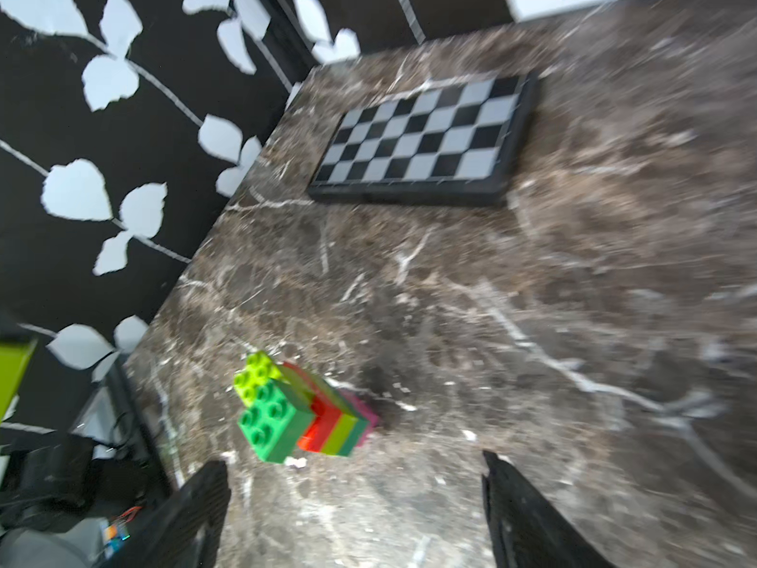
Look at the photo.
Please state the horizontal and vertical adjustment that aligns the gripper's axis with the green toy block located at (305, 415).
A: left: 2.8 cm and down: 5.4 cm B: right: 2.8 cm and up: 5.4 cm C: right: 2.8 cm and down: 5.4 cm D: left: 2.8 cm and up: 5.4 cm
A: left: 2.8 cm and down: 5.4 cm
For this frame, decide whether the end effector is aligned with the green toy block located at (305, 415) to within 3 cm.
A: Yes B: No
B: No
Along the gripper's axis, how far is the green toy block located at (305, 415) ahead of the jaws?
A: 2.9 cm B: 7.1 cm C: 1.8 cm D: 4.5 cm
B: 7.1 cm
